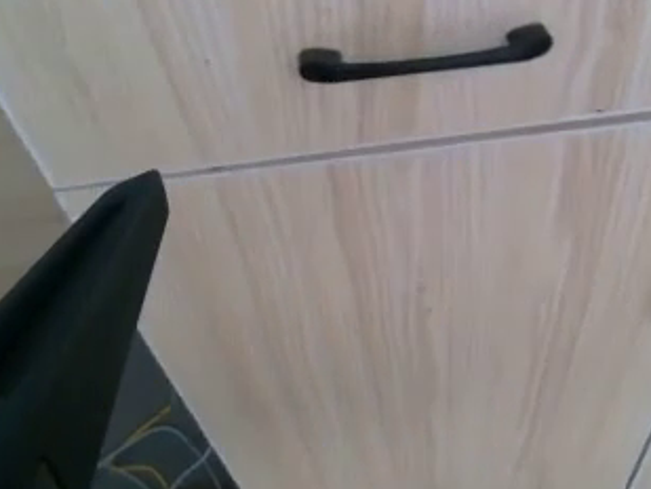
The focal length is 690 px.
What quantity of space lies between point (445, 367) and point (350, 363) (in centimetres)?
8.2

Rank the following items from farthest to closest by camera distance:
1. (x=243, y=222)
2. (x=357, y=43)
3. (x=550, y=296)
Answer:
(x=550, y=296) → (x=243, y=222) → (x=357, y=43)

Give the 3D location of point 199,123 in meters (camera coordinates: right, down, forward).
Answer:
(-0.065, -0.063, 0.367)

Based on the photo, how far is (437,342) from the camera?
0.558 m

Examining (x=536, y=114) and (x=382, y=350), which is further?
(x=382, y=350)

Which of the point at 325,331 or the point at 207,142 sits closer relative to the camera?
the point at 207,142

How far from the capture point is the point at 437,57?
0.331m

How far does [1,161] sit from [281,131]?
33.10 inches

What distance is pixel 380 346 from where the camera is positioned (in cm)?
55.9

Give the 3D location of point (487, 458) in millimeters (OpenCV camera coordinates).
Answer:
(181, 236, 765)

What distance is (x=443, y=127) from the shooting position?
0.376m

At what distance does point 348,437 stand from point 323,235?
0.326 m

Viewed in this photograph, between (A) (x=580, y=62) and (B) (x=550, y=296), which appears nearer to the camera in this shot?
(A) (x=580, y=62)

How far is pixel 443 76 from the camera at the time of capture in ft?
1.144

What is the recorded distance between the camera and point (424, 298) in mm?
506

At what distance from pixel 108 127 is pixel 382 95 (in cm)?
14.2

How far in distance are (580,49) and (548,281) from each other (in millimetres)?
205

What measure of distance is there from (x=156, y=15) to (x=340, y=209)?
16.0cm

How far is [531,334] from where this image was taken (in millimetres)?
557

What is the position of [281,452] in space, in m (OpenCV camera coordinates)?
(-0.043, 0.210, 0.721)

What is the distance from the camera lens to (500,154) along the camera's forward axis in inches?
15.57

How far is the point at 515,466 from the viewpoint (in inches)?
31.36

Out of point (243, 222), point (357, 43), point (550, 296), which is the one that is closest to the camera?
point (357, 43)
